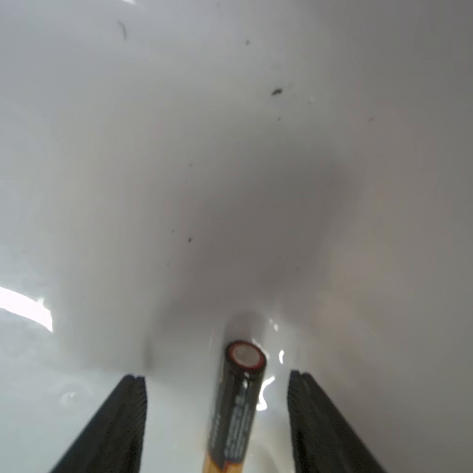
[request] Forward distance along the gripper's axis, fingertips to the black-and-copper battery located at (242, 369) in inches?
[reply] 0.3
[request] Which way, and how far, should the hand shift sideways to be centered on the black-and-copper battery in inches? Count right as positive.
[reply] 0.3
